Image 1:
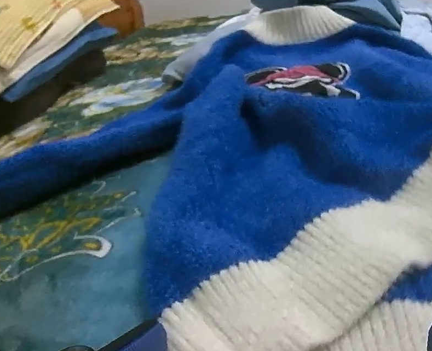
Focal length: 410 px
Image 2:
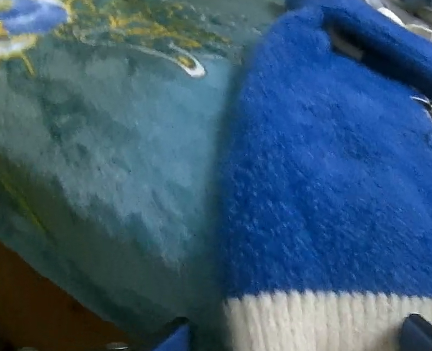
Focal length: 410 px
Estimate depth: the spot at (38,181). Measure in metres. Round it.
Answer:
about 0.16 meters
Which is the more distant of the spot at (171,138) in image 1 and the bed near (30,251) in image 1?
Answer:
the spot at (171,138) in image 1
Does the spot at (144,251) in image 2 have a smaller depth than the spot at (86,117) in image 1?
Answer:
yep
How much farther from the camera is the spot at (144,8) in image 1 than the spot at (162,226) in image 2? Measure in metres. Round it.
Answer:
1.75 meters
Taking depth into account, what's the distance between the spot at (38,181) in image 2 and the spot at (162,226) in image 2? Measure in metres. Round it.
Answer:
about 0.06 meters
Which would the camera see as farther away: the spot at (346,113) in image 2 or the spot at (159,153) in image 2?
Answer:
the spot at (346,113) in image 2
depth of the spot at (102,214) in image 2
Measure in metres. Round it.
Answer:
about 0.16 meters
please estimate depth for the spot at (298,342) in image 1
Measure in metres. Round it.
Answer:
about 0.15 meters
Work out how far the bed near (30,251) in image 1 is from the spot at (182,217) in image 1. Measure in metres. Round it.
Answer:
about 0.13 meters
